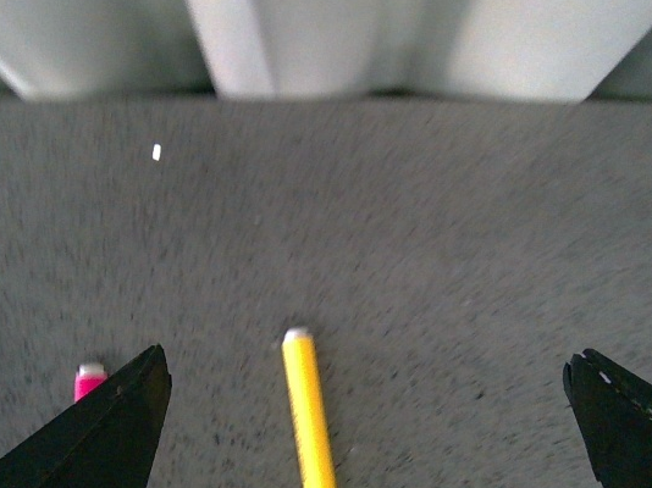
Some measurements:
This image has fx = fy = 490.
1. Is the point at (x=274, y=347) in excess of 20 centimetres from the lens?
yes
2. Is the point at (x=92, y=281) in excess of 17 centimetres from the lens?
yes
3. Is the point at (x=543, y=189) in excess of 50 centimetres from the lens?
no
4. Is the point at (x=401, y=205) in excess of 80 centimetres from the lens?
no
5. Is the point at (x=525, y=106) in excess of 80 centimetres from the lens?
no
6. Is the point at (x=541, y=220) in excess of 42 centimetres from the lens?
no
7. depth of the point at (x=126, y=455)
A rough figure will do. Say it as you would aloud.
eight centimetres
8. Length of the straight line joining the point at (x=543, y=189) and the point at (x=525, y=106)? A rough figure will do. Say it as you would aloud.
six centimetres
